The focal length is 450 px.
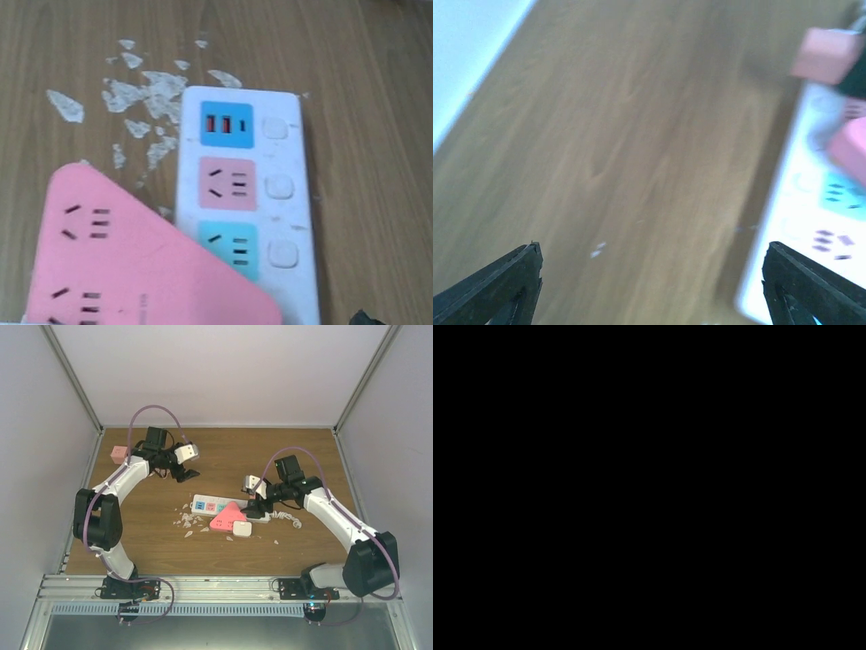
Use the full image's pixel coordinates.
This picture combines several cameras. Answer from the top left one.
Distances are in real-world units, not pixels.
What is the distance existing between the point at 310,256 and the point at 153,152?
12.5cm

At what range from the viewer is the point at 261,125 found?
0.292 meters

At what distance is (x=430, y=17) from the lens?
16.34 inches

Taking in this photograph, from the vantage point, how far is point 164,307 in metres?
0.198

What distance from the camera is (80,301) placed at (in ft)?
0.636

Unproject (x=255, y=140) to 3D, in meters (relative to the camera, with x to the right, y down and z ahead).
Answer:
(0.024, -0.013, 0.286)

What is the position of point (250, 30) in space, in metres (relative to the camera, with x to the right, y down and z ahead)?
(0.026, -0.107, 0.378)

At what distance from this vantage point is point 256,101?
0.988 ft

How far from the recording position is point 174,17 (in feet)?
1.228

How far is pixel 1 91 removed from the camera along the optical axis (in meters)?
0.315

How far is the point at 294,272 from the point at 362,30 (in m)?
0.239

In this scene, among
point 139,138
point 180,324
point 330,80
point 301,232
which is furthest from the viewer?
point 330,80

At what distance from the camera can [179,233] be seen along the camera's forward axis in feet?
0.710

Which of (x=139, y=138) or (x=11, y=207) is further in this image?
(x=139, y=138)

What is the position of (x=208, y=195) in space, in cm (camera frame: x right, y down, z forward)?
(-0.5, 2.0, 26.3)

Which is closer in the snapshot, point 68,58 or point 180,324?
point 180,324

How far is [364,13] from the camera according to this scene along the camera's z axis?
0.406 meters

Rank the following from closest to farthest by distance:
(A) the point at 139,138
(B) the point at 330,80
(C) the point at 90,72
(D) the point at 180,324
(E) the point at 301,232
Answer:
(D) the point at 180,324, (E) the point at 301,232, (A) the point at 139,138, (C) the point at 90,72, (B) the point at 330,80

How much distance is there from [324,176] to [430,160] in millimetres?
82

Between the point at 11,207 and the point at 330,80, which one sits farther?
the point at 330,80

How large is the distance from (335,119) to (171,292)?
20.0 cm

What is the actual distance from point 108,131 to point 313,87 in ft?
0.522

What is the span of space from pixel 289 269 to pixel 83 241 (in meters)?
0.113
